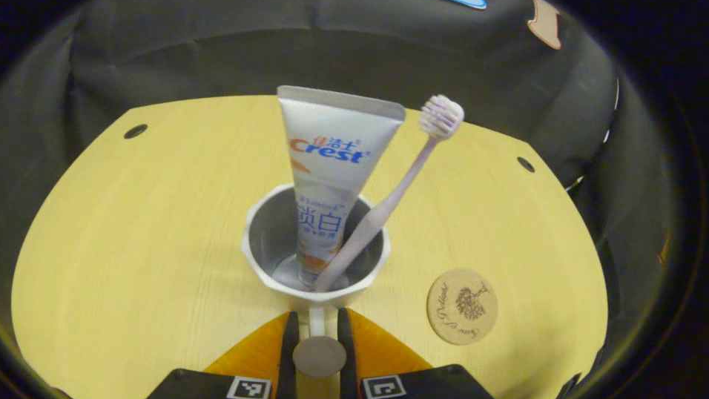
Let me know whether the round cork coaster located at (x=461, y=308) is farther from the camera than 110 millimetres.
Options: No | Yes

Yes

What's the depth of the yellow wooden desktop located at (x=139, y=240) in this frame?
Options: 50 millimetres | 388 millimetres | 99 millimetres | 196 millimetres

196 millimetres

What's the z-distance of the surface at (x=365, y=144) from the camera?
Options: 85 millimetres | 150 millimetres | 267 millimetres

85 millimetres

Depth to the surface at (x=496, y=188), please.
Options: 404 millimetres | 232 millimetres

404 millimetres

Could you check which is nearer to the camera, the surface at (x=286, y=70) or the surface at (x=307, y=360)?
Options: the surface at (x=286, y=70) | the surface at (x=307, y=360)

the surface at (x=307, y=360)

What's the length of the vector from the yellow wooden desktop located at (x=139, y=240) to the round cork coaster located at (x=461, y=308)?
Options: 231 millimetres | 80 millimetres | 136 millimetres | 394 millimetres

394 millimetres

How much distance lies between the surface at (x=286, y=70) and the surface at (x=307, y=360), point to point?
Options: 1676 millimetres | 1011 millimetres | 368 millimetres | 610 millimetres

610 millimetres

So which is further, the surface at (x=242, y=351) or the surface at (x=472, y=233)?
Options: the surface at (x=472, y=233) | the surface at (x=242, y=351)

the surface at (x=472, y=233)

